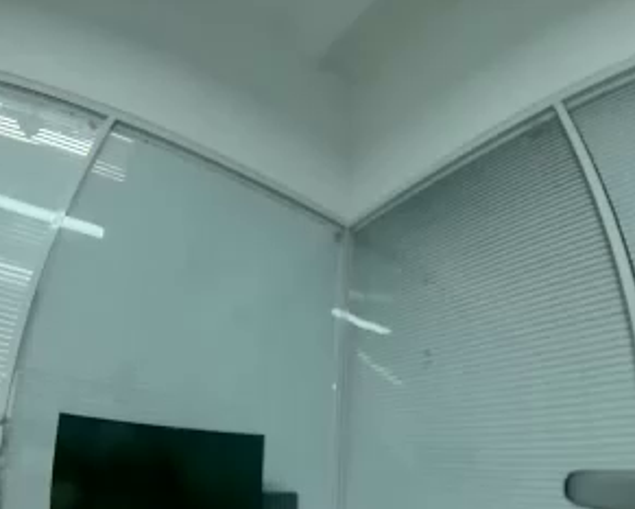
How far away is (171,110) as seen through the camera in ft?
5.25

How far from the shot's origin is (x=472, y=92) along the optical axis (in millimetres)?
1497

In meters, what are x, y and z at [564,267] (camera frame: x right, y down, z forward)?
(0.753, -0.004, 0.889)

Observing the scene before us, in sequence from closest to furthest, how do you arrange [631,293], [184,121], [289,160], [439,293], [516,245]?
1. [631,293]
2. [516,245]
3. [439,293]
4. [184,121]
5. [289,160]

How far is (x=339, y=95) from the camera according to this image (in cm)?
259.1

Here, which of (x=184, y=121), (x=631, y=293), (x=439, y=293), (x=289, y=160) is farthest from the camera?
(x=289, y=160)

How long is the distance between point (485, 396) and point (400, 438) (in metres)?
0.39

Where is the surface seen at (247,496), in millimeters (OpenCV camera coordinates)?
(-252, 796, 892)

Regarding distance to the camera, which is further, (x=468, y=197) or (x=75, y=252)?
(x=468, y=197)

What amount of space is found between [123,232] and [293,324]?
33.26 inches

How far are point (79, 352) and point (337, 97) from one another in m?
2.38

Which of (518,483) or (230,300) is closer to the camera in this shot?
(518,483)

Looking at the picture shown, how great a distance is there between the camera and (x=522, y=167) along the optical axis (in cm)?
114.4

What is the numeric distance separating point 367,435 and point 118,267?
1.21 m

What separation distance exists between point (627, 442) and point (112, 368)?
158.6 centimetres

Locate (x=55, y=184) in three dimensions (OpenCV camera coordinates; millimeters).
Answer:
(-982, -326, 1130)

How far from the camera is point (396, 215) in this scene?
1614 millimetres

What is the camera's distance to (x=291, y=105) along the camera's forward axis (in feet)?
7.20

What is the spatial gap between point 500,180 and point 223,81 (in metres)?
1.56

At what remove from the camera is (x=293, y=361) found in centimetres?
147.6

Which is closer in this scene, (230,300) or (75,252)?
(75,252)

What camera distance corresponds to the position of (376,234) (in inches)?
66.40

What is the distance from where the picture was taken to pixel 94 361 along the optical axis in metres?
0.98
